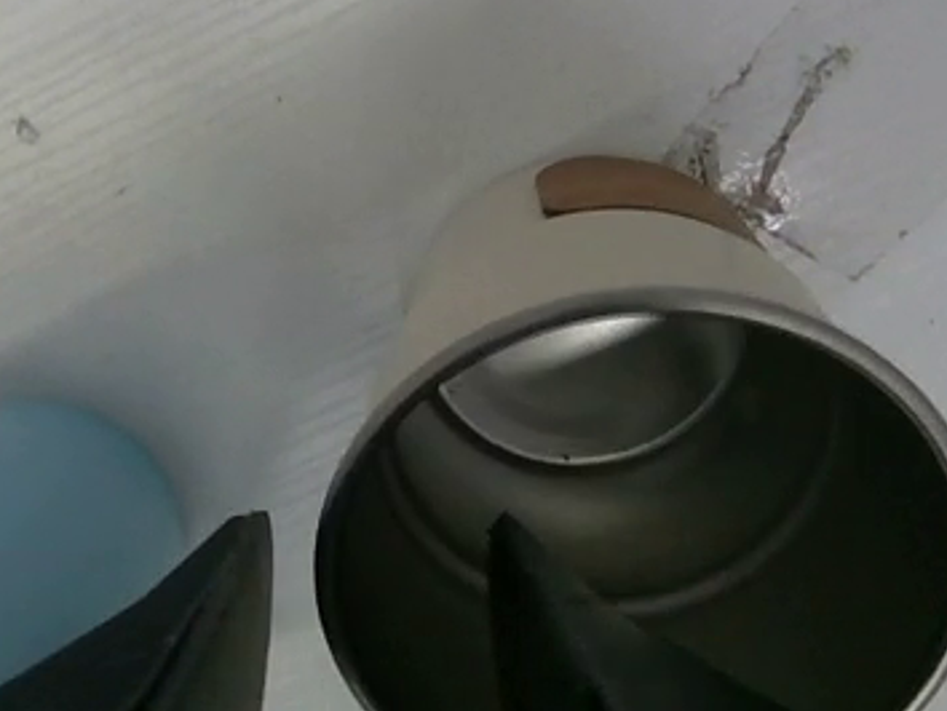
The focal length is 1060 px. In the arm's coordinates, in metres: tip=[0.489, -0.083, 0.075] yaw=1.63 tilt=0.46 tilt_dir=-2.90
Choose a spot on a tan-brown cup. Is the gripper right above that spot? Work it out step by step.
Tan-brown cup: at (656, 471)
Spot straight below the gripper: (372, 479)
Error right in the image ≈ 0.046 m
Error up in the image ≈ -0.017 m
Image right, in the arm's axes = (cos(yaw), sin(yaw)) = (cos(1.63), sin(1.63)) = (-0.059, 0.998)
Image up, in the arm's axes = (-sin(yaw), cos(yaw)) = (-0.998, -0.059)
Move = error right · image right + error up · image up = 0.046 · (-0.059, 0.998) + (-0.017) · (-0.998, -0.059) = (0.014, 0.047) m
Goal = tip + move = (0.489, -0.083) + (0.014, 0.047) = (0.503, -0.036) m
Distance to move = √(0.014² + 0.047²) = 0.049 m
Lined up (within 0.02 m)? 0.049 ≥ 0.02, so no
